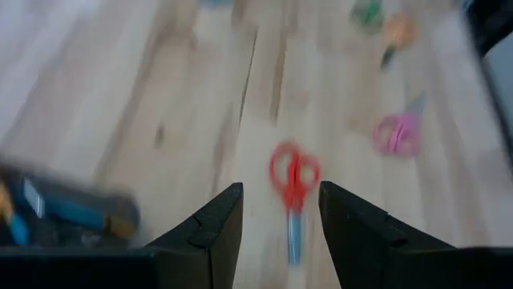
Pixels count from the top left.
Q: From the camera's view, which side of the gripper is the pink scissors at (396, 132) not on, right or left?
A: left
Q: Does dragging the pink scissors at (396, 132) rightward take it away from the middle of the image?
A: yes
